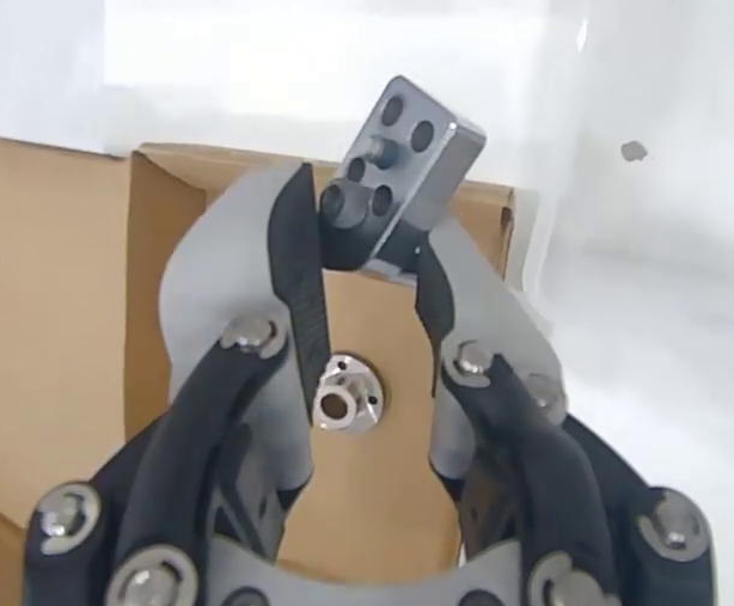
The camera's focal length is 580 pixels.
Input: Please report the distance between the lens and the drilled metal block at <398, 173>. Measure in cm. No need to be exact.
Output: 12 cm
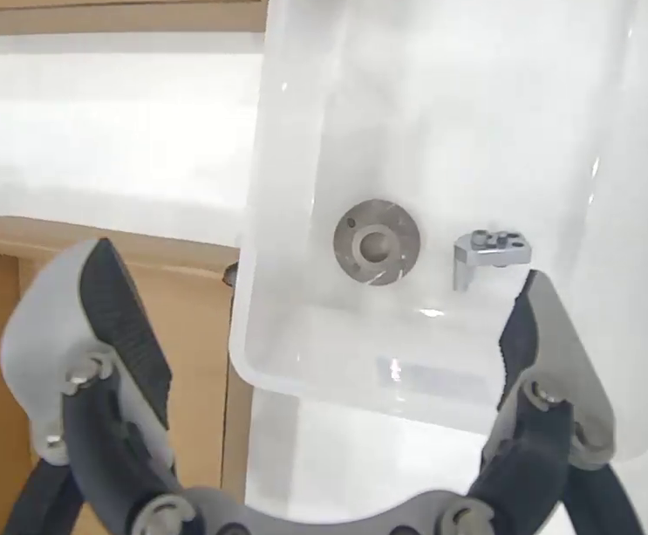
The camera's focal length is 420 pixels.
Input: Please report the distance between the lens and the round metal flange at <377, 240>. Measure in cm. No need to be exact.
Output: 27 cm
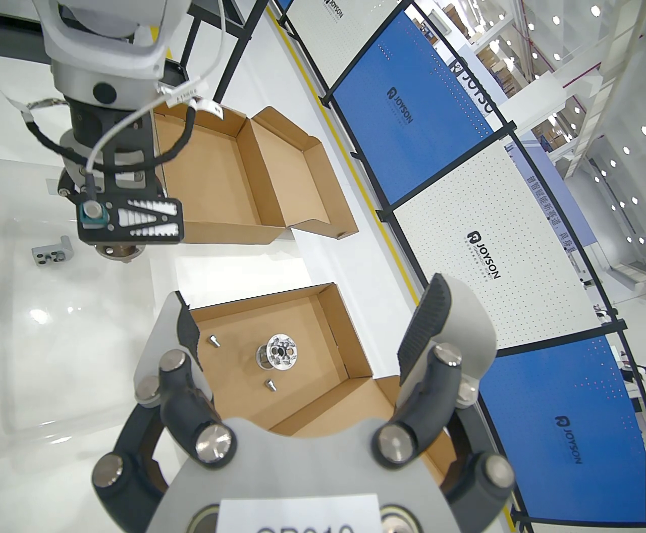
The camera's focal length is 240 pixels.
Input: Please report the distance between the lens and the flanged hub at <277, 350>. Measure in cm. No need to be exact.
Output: 39 cm
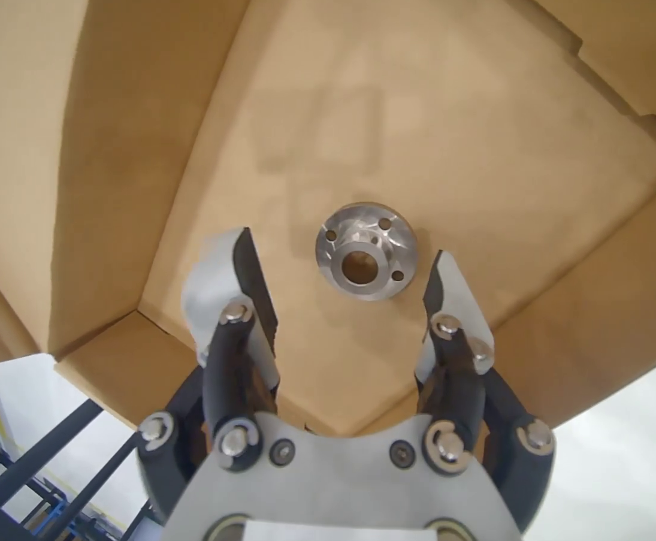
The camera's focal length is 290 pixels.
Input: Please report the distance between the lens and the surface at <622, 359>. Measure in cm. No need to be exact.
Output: 10 cm
